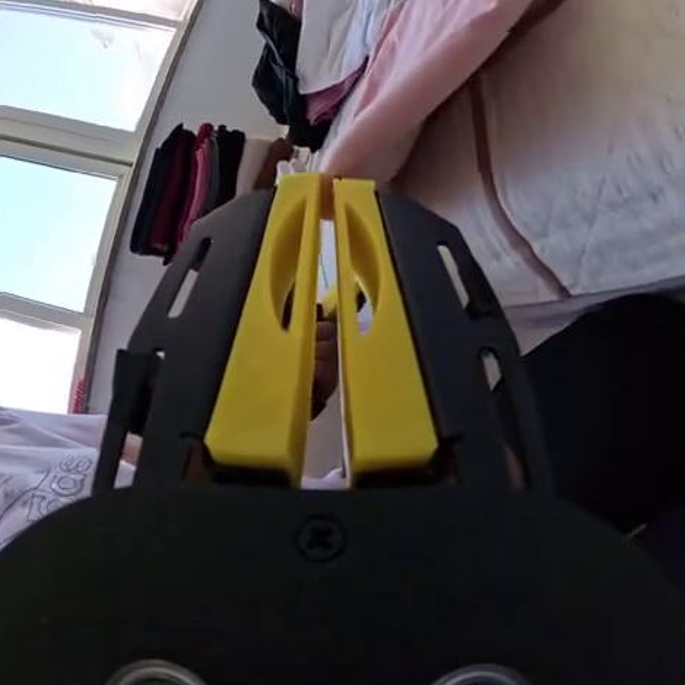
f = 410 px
Point (113, 142) is at a depth of 1.3 m.
Seen from the camera, point (655, 268) lies at a depth of 0.2 m.
The distance separating point (542, 194) and point (16, 251) is roughly 1.8 m.
From the lens, point (16, 251) is about 1.3 m away.
In camera coordinates, point (123, 202) has a depth of 1.3 m.
As far as I can tell, point (54, 304) is 1.3 m from the camera.
The camera sees point (542, 194) at a depth of 0.2 m.
